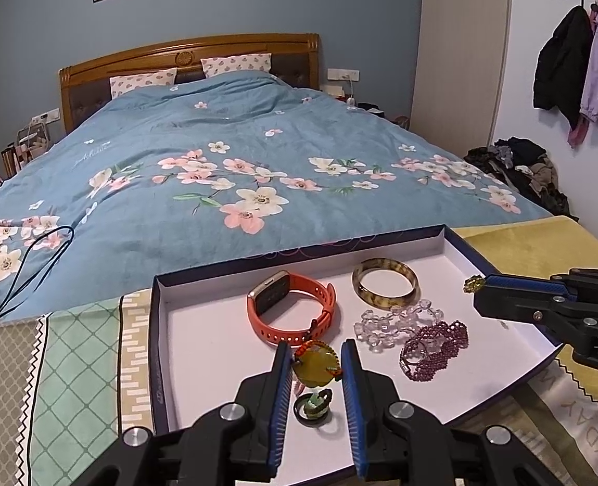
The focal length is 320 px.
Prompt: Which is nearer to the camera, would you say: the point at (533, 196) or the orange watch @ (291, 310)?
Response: The orange watch @ (291, 310)

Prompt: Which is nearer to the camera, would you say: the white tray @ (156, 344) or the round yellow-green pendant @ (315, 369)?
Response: The round yellow-green pendant

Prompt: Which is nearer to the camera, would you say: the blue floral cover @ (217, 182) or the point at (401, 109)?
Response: The blue floral cover @ (217, 182)

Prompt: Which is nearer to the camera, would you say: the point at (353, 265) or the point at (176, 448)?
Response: The point at (176, 448)

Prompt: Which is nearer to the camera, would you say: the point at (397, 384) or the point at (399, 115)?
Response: The point at (397, 384)

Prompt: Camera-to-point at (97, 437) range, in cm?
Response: ~15.2 cm

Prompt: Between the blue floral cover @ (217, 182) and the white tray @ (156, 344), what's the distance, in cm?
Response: ~43.9 cm

